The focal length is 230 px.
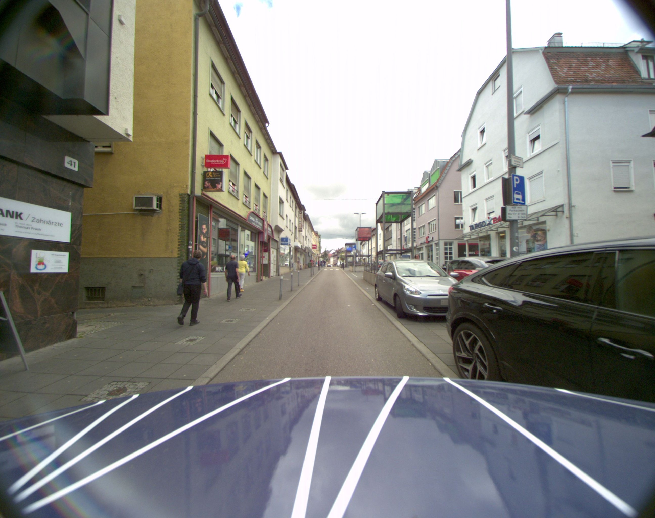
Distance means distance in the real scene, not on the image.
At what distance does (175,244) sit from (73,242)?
9.77 ft

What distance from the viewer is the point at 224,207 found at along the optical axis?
9869 mm

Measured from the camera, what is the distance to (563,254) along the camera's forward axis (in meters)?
12.3

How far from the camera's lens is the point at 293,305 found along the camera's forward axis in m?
8.78

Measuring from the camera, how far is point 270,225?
17024 millimetres

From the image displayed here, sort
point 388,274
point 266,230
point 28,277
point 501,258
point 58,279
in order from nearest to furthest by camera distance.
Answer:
point 28,277
point 58,279
point 388,274
point 266,230
point 501,258

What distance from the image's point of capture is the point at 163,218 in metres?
7.28

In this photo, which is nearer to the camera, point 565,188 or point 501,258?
point 565,188

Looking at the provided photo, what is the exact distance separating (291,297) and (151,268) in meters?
5.18

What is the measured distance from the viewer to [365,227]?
28.9 metres

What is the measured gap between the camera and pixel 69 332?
4.14 metres

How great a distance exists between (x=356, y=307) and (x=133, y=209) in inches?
305

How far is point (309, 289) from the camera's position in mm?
13050

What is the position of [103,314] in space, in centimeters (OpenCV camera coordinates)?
(-676, 159, 690)

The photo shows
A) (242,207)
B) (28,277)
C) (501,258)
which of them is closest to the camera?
(28,277)

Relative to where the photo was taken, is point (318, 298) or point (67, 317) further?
point (318, 298)

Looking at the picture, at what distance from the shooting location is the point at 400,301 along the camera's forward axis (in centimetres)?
556

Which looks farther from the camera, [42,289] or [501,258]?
[501,258]

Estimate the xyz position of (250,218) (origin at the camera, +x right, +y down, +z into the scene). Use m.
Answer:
(-4.15, -2.26, 12.20)

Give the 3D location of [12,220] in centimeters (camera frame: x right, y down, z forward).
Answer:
(-467, -60, 339)

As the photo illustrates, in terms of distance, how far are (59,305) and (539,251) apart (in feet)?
65.6

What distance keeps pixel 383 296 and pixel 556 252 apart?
40.4 feet

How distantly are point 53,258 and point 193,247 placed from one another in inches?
151
